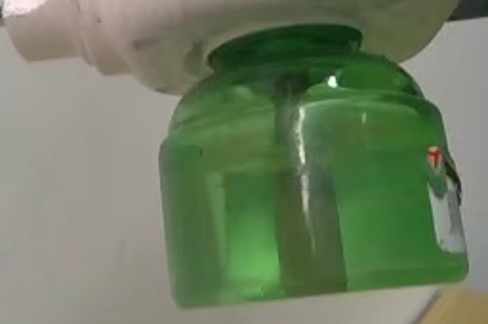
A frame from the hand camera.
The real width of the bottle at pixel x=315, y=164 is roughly 4 centimeters.
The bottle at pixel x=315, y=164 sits 10 centimeters from the camera.
